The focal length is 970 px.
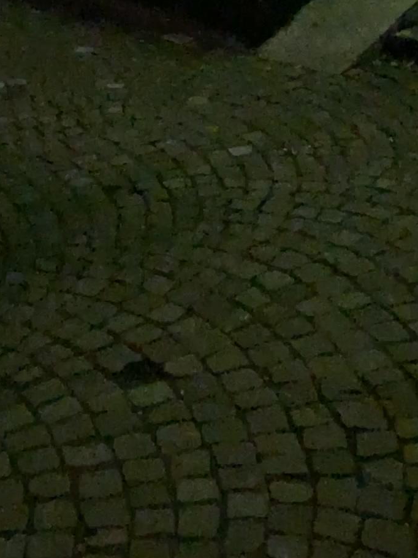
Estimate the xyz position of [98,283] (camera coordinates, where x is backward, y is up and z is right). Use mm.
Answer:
(-2894, -15, -329)

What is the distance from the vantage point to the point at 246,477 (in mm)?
2084

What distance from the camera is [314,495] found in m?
2.02

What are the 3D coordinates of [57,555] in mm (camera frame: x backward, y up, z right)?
(-1898, -545, -298)

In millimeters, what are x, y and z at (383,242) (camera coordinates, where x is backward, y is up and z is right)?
(-3030, 112, 537)

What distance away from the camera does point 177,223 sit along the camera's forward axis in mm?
3235

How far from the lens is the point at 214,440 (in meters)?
2.20

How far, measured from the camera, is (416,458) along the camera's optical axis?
6.89 ft

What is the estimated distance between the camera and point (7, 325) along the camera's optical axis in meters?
2.72

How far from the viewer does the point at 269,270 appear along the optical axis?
290 centimetres

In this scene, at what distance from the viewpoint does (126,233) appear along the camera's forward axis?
3.19 meters

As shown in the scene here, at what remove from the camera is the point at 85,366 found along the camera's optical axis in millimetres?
2503
